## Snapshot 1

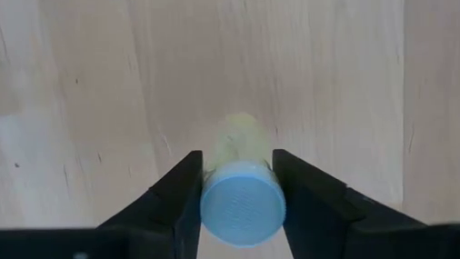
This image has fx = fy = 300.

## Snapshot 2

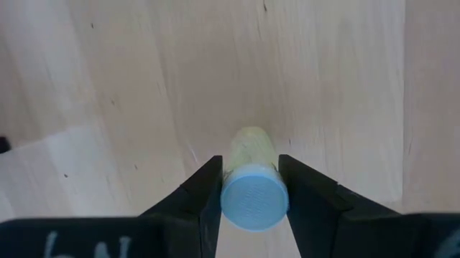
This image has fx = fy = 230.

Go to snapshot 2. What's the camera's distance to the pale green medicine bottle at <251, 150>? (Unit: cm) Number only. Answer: 11.3
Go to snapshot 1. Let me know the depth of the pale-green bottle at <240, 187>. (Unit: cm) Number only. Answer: 8.9
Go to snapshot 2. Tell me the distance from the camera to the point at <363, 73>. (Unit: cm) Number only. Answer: 13.4
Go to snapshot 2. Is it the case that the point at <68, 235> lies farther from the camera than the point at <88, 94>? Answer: No.
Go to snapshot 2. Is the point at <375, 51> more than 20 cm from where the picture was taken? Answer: No.
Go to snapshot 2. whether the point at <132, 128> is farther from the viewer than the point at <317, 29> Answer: Yes.
